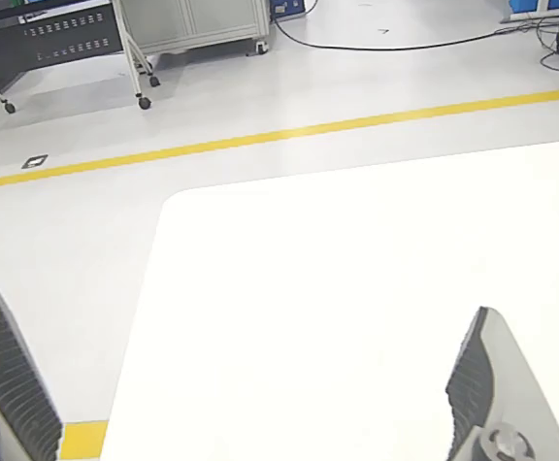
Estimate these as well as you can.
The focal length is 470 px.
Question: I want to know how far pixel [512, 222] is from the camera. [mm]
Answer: 433 millimetres

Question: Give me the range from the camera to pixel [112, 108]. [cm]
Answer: 281.1 centimetres

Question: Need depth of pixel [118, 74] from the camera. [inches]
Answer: 129.6 inches

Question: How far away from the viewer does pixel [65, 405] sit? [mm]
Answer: 1171 millimetres

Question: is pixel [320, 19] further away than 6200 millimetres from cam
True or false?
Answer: False

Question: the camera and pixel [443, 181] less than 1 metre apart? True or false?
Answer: True

